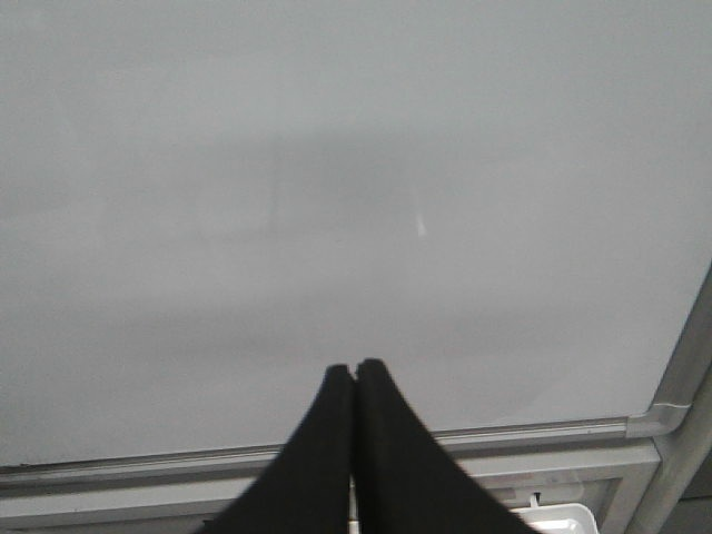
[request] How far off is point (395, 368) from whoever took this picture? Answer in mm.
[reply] 281 millimetres.
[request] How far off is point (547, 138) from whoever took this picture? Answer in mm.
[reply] 198 millimetres.
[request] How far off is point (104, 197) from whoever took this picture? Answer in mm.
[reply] 208 millimetres.
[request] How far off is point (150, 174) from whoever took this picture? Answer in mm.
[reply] 202 millimetres.
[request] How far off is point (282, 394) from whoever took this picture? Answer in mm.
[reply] 291 millimetres.
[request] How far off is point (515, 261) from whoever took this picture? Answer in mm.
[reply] 237 millimetres.
